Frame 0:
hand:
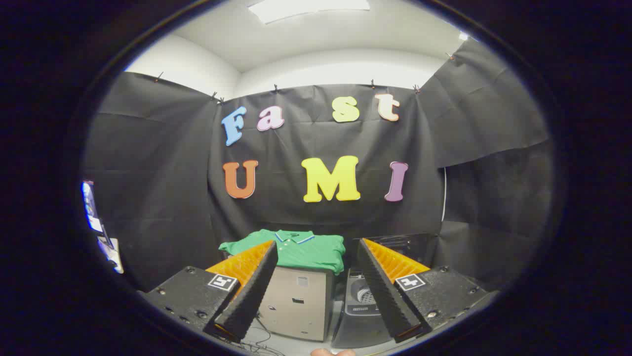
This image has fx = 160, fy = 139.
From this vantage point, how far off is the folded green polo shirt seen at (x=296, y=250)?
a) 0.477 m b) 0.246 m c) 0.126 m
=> a
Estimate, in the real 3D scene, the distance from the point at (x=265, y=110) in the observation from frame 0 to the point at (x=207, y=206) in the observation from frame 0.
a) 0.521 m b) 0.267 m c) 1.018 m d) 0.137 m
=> c
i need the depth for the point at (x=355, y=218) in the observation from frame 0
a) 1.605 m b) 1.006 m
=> b
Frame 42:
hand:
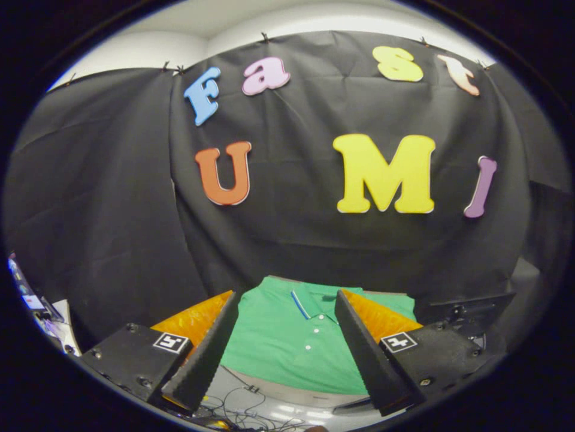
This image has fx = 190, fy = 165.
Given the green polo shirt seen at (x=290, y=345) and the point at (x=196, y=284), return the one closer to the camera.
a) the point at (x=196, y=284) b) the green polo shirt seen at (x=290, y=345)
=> b
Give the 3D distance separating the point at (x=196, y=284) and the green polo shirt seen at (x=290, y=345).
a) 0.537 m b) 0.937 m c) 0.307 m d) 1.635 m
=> b
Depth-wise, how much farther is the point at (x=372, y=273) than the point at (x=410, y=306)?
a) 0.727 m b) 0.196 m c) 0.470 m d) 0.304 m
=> c
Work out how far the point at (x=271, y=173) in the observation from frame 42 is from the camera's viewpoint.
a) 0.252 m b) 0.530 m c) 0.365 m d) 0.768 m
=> d
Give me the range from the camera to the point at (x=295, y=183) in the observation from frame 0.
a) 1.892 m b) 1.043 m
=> b
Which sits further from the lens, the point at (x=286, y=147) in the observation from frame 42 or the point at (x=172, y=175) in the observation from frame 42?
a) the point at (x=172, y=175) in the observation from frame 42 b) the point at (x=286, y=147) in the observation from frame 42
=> a
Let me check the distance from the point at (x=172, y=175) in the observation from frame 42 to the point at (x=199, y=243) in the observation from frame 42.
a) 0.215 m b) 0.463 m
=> b
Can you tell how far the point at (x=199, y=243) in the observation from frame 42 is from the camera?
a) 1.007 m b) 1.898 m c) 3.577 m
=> a
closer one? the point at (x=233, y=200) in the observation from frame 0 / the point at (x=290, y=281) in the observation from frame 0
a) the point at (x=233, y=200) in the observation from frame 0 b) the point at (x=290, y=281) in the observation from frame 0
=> b
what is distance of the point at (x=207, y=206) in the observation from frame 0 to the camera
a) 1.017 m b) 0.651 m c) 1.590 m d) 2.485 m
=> a
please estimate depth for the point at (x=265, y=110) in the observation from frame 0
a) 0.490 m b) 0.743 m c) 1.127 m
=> c
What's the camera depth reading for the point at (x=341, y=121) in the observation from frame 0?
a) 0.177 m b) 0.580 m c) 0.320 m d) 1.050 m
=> d
